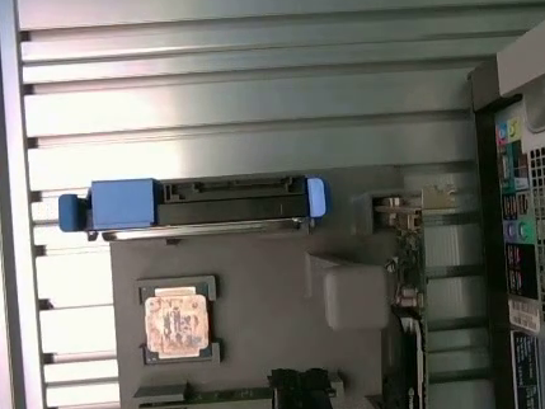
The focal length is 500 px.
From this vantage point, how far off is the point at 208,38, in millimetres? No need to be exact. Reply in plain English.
It's roughly 377 mm from the lens.
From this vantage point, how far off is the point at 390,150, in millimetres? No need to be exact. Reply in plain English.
It's roughly 377 mm from the lens.
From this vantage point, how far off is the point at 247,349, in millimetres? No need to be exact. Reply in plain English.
It's roughly 357 mm from the lens.
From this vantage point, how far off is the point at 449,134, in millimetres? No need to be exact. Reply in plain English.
It's roughly 380 mm from the lens.
